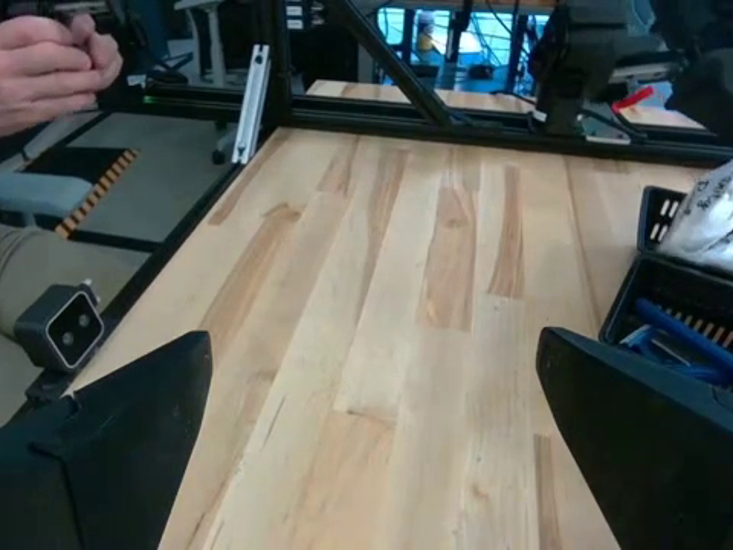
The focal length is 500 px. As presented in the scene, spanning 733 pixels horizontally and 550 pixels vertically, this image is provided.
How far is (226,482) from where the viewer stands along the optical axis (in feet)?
0.97

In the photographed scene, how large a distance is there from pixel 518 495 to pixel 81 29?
1.550 feet

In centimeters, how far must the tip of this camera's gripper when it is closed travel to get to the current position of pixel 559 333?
3.6

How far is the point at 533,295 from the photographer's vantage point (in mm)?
429

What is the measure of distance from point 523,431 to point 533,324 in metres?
0.10

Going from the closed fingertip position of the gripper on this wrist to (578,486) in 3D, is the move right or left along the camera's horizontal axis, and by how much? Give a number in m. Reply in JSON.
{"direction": "right", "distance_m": 0.121}

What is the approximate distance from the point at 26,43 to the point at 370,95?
459mm

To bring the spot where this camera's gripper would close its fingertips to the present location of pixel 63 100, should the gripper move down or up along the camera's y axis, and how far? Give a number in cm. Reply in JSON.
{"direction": "up", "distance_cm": 16.7}

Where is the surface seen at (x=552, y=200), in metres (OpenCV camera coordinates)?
(0.199, -0.080, 0.547)

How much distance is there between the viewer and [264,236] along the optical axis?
1.597ft

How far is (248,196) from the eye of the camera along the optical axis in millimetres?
542

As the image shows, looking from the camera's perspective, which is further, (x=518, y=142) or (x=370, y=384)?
(x=518, y=142)

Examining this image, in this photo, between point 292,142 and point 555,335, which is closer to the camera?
point 555,335

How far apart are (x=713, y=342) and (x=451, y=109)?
425 millimetres

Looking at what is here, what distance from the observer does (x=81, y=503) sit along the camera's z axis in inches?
2.36

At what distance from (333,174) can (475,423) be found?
346 mm

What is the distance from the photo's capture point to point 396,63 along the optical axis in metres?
0.60

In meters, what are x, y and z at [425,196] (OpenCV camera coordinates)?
(0.063, -0.086, 0.548)

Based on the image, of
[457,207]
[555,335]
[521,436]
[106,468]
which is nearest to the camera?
[106,468]

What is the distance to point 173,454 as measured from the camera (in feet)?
0.28

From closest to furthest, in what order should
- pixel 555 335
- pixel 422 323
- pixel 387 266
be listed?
pixel 555 335, pixel 422 323, pixel 387 266

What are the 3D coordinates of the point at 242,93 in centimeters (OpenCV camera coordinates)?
(-17.8, -25.8, 70.0)

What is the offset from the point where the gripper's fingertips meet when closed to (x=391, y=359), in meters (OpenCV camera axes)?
(0.014, 0.045, 0.263)

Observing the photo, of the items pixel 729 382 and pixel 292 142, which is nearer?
pixel 729 382

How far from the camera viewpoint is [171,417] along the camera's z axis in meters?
0.09

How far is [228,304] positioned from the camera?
411mm

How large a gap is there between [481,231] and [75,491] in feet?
1.55
